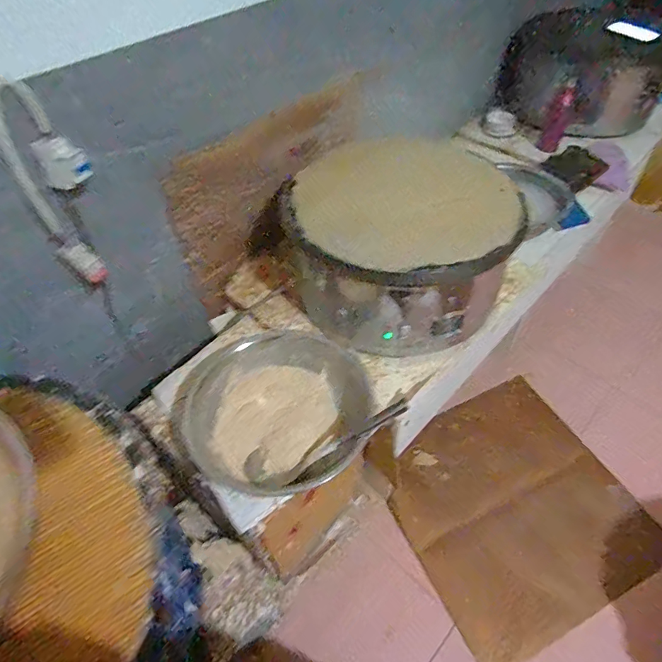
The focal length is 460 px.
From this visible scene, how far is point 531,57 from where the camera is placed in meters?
1.621

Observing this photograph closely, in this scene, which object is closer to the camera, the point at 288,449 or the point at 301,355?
the point at 288,449

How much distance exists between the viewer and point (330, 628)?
1272 millimetres

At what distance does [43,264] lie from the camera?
96.2cm

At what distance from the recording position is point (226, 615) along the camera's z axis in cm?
108.6

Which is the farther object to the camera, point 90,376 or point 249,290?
point 249,290

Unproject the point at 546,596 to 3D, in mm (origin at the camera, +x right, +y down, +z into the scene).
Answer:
(590, 727, 1246)

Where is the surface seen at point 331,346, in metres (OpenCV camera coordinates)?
(0.001, 0.037, 1.088)

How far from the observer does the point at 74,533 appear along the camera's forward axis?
0.605 meters

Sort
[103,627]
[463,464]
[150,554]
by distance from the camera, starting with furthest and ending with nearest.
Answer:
[463,464]
[150,554]
[103,627]

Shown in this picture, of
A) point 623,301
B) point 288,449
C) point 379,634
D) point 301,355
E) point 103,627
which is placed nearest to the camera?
point 103,627

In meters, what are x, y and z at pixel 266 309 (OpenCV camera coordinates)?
(-0.174, -0.057, 1.230)

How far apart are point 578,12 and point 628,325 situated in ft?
4.311

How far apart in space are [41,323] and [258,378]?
50.3 cm

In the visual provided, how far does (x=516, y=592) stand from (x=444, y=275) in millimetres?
967

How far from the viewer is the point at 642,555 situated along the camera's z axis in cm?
128.3

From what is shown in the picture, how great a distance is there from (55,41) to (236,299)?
738mm

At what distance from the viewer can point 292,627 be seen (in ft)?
4.132

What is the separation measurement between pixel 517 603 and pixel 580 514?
0.310m

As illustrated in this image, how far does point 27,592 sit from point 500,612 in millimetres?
1201

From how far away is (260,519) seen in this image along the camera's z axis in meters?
0.888

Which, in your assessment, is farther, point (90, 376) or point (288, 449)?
point (90, 376)

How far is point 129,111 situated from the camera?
2.889 feet
